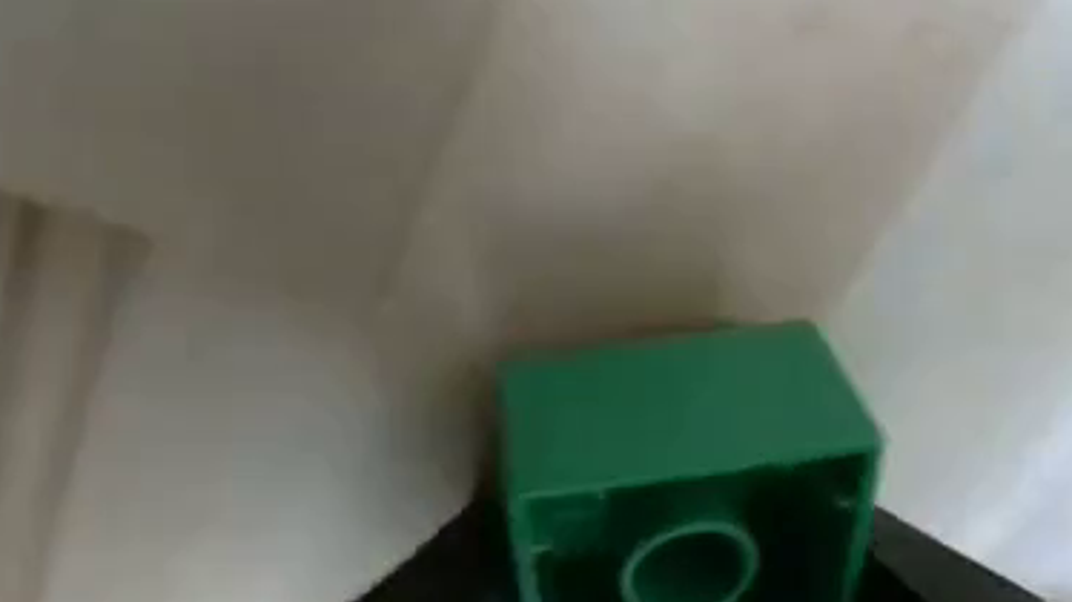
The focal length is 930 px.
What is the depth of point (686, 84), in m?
0.082
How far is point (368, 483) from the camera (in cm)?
10.3
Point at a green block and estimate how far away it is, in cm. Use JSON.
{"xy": [689, 442], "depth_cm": 7.5}
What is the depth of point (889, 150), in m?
0.089
